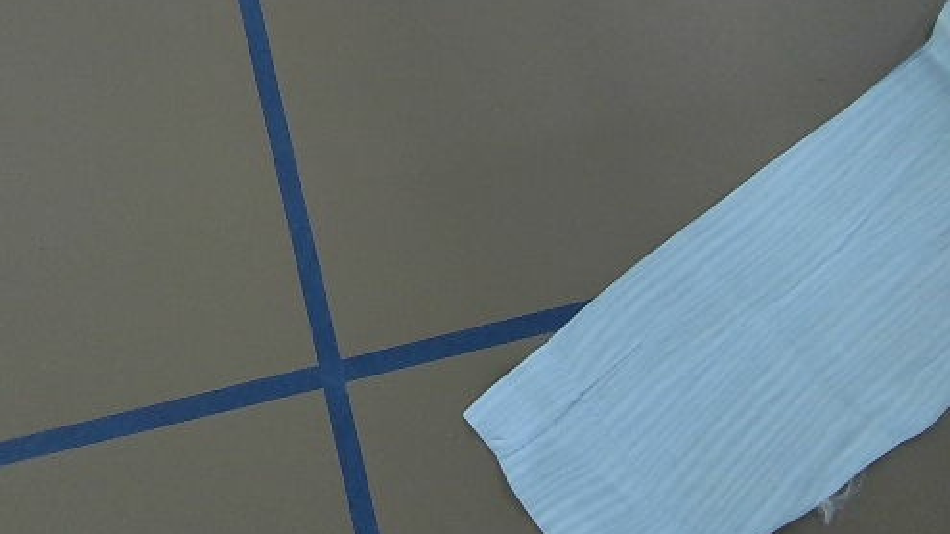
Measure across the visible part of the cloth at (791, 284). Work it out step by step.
Actual size: about 12.5 cm
Endpoints: (720, 202), (919, 431)
Apparent size = sqrt((919 - 720)^2 + (431 - 202)^2) = 303 px
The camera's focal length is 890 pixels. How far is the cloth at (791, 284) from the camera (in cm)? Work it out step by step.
Depth = focal length * actual size / apparent size = 890 * 12.5 / 303 = 36.7 cm
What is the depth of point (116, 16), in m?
0.434
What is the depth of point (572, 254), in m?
0.401
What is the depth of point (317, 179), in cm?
41.1
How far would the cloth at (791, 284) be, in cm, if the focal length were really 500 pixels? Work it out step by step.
Depth = focal length * actual size / apparent size = 500 * 12.5 / 303 = 20.6 cm
